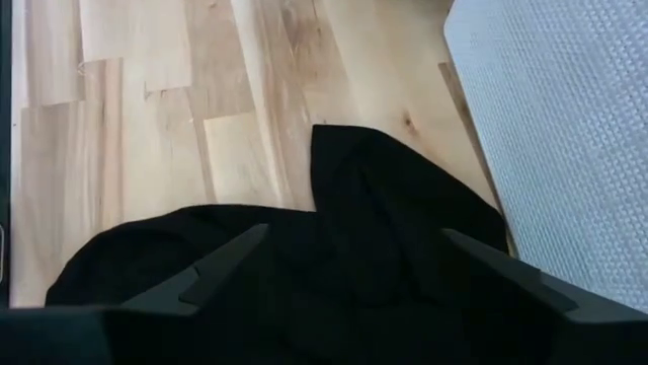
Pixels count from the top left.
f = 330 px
[request] Does the black garment at pixel 385,203 sit beyond the 520 mm mark from the camera? True or false?
[reply] False
[request] Does the spot at pixel 181,44 sit beyond the 370 mm mark from the camera? True or false?
[reply] False
[request] Does the spot at pixel 448,92 sit beyond the 200 mm mark from the camera? True or false?
[reply] True
[request] Does the spot at pixel 520,312 sit beyond the 40 mm mark from the camera? True or false?
[reply] True
[request] Does the spot at pixel 462,142 sit beyond the 230 mm mark from the camera? True or false?
[reply] True
[request] Does the spot at pixel 314,332 sit beyond the 100 mm mark from the camera? True or false?
[reply] True
